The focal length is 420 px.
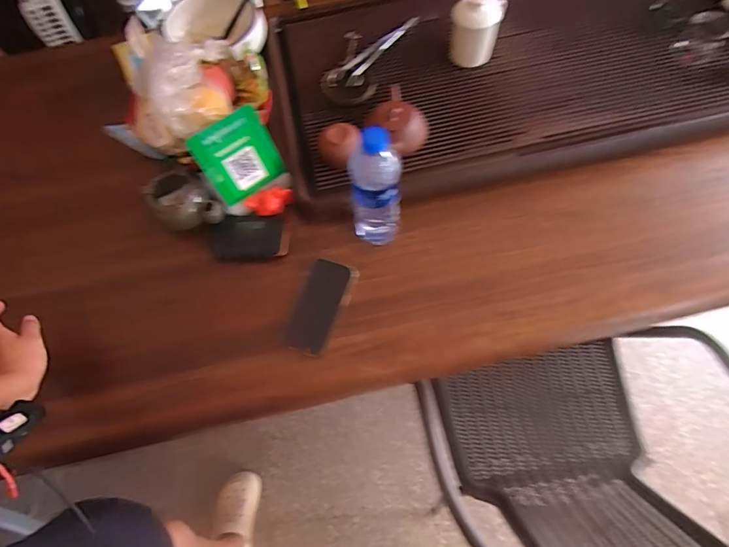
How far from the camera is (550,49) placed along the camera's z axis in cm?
76.8

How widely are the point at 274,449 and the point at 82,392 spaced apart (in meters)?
0.74

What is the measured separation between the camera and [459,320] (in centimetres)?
63.8

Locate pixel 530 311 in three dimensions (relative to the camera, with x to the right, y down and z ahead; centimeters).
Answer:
(25.5, 5.9, 64.1)

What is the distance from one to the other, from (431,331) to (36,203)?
0.78 m

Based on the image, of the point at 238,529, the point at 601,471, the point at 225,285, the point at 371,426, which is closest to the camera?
the point at 225,285

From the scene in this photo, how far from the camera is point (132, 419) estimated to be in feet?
2.00

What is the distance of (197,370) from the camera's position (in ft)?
2.09

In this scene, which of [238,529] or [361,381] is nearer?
[361,381]

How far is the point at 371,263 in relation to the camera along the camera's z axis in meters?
0.68

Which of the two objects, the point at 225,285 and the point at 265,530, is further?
the point at 265,530

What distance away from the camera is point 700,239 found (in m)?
0.67

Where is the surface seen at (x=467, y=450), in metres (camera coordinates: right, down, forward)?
(0.213, 0.365, 0.861)

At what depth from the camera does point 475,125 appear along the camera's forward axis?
71.6cm

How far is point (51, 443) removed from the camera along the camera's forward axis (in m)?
0.61

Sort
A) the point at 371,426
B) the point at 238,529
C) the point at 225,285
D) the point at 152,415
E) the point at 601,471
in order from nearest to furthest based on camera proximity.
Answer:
the point at 152,415 → the point at 225,285 → the point at 601,471 → the point at 238,529 → the point at 371,426

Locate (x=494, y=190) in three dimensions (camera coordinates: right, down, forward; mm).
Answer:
(222, -141, 711)

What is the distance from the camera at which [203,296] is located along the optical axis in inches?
26.98

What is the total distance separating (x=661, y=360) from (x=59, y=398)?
1533 millimetres

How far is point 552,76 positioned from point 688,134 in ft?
0.89

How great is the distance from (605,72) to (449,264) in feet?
1.57

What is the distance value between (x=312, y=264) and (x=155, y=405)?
12.27 inches

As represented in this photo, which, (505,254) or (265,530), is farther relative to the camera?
(265,530)
